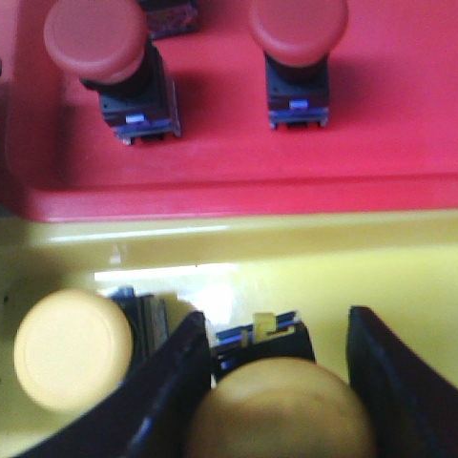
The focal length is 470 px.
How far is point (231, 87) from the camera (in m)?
0.26
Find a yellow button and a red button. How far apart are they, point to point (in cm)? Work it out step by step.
Yellow button: pixel (73, 338), depth ~ 15.8 cm
Red button: pixel (296, 31), depth ~ 17.8 cm
Gap across the image ~ 13.4 cm
Depth gap = 17.8 - 15.8 = 2.0 cm
Distance = sqrt(gap across the image**2 + depth gap**2) = sqrt(13.4**2 + 2.0**2) = 13.5 cm
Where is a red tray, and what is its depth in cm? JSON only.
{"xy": [457, 94], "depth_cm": 25.3}
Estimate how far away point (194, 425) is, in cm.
9.1
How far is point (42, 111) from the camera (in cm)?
24.0
